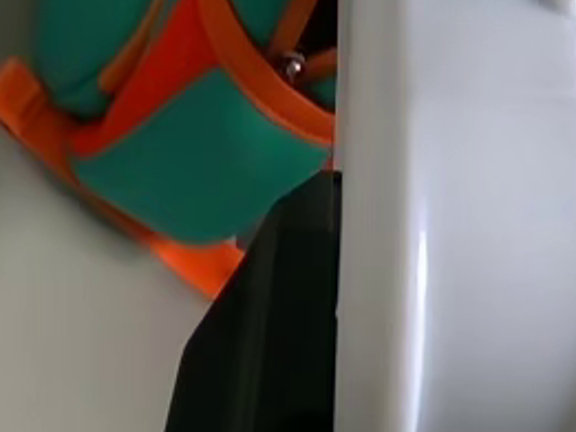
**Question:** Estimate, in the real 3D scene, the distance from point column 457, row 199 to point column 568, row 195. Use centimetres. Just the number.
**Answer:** 1

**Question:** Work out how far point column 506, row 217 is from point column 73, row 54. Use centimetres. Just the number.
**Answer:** 24

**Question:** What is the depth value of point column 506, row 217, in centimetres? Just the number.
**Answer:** 7

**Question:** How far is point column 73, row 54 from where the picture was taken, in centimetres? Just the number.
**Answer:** 29

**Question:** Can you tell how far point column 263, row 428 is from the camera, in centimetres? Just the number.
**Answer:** 8

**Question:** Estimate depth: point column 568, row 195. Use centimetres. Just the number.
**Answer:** 7

